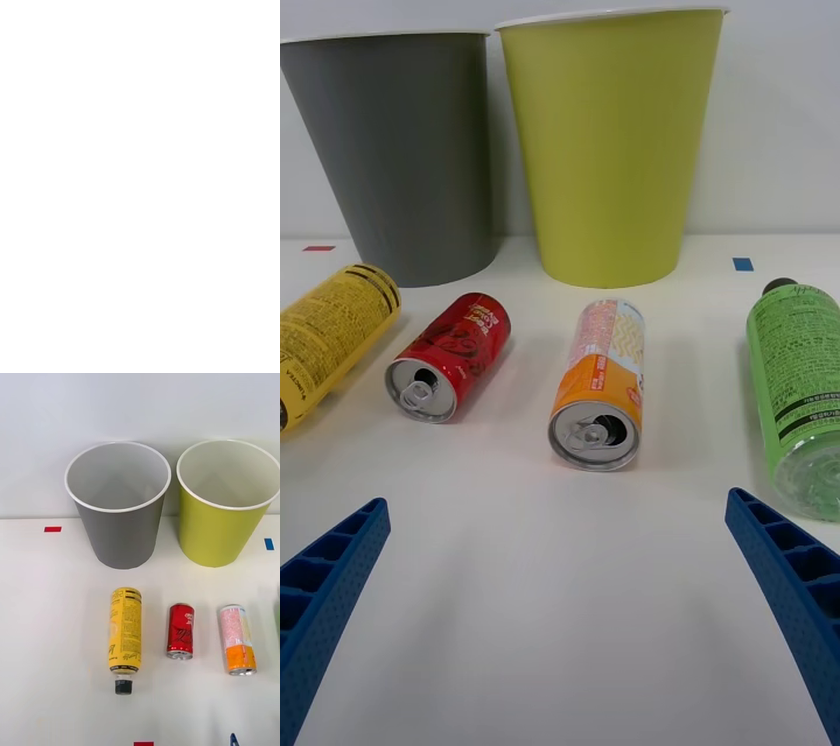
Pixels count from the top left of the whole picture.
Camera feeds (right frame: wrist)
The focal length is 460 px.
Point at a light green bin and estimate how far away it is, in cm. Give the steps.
Position in the image: (609, 140)
Edge pixels: (611, 14), (627, 287)
Span in the image = √((627 − 611)² + (287 − 14)²) = 273 px
True span ≈ 22.8 cm
Distance = focal length × true span / span in the image = 460 × 22.8 / 273 = 38.4 cm
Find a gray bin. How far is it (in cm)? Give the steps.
Position in the image: (401, 153)
Edge pixels: (382, 35), (400, 286)
Span in the image = √((400 − 382)² + (286 − 35)²) = 252 px
True span ≈ 22.8 cm
Distance = focal length × true span / span in the image = 460 × 22.8 / 252 = 41.6 cm
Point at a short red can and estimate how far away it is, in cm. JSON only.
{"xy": [448, 352], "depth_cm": 30.3}
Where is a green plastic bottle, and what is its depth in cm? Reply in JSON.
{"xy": [806, 389], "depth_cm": 22.8}
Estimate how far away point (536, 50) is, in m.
0.355
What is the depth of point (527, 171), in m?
0.456
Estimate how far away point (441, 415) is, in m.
0.313
